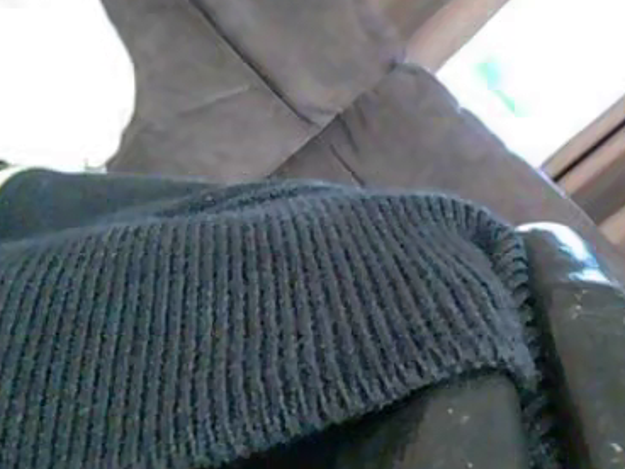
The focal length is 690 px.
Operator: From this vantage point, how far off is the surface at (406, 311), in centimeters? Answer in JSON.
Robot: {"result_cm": 6.7}
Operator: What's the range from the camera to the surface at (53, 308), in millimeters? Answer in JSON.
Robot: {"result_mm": 79}
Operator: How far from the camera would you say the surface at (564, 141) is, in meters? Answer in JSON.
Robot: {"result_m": 1.124}
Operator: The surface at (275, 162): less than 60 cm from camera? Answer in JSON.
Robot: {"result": false}
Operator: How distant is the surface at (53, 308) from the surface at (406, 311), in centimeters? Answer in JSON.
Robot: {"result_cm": 4.0}
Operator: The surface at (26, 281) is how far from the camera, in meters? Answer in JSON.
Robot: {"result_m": 0.083}
